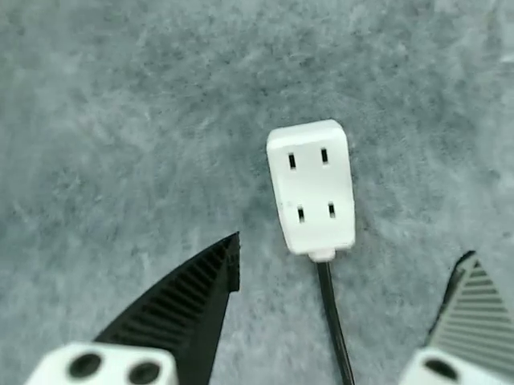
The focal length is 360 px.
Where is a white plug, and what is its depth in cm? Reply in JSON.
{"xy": [307, 154], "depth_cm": 13.3}
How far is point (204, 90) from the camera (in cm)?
15.3
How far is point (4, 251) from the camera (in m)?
0.184
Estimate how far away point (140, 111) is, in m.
0.159
